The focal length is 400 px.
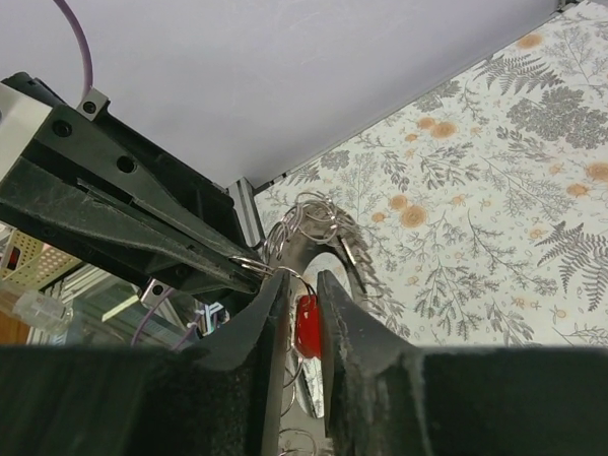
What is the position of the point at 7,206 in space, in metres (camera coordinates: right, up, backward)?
(-0.132, 0.010, -0.176)

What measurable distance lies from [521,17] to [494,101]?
249 mm

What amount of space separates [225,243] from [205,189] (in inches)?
2.82

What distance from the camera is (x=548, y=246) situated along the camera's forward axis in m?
0.47

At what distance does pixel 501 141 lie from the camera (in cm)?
59.7

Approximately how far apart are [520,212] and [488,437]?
21.98 inches

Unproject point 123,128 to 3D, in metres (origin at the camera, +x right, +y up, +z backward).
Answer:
(-0.097, 0.053, -0.212)

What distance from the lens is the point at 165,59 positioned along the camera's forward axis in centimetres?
65.2

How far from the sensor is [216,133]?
0.76 meters

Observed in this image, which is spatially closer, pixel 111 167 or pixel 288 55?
pixel 111 167

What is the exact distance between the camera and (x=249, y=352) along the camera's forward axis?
72mm

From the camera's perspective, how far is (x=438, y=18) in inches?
28.33

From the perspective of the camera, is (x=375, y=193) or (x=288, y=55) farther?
(x=288, y=55)

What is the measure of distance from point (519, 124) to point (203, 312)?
587 mm

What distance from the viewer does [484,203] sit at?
21.57 inches

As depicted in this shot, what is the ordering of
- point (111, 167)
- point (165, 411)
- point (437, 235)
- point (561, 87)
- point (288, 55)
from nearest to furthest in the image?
1. point (165, 411)
2. point (111, 167)
3. point (437, 235)
4. point (561, 87)
5. point (288, 55)

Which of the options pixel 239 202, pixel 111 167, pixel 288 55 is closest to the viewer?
pixel 111 167

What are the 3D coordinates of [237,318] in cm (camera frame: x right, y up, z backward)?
(-1.6, -2.2, -9.5)

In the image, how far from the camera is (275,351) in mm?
87

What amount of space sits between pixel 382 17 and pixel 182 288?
657mm

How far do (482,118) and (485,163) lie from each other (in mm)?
101

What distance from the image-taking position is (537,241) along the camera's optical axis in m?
0.48
